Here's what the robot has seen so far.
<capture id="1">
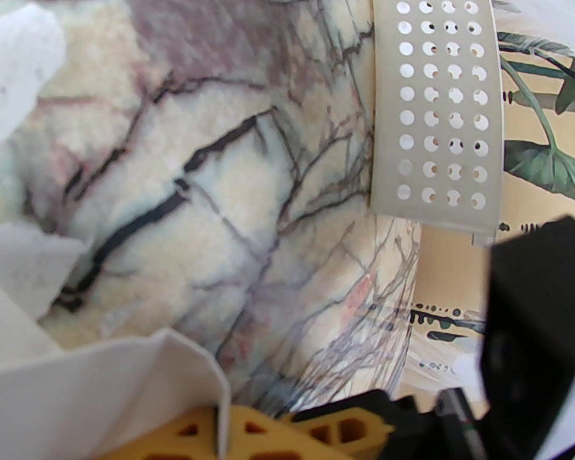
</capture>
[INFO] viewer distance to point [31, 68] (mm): 53
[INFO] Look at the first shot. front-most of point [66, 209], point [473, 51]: point [66, 209]
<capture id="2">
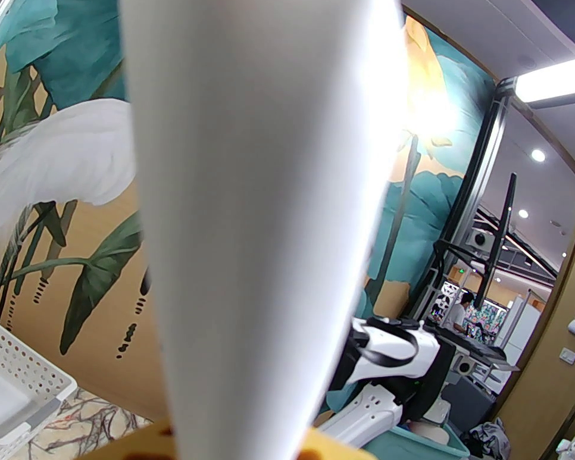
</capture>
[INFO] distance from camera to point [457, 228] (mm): 741
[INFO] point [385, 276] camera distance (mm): 757
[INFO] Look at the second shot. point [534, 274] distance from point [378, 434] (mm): 4650
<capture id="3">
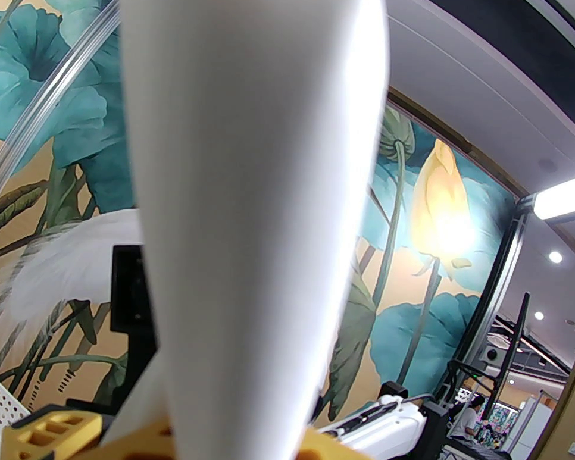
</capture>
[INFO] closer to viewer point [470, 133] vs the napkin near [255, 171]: napkin near [255, 171]
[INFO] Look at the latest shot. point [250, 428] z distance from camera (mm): 41
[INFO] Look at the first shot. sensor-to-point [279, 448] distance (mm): 70
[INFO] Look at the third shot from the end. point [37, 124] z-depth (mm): 56
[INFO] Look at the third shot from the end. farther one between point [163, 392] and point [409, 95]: point [409, 95]
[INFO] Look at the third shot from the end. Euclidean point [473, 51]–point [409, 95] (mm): 52
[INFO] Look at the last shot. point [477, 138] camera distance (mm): 2405
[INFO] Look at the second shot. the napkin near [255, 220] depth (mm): 40
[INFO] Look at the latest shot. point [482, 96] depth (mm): 2010
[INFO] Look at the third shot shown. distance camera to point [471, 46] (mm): 1719
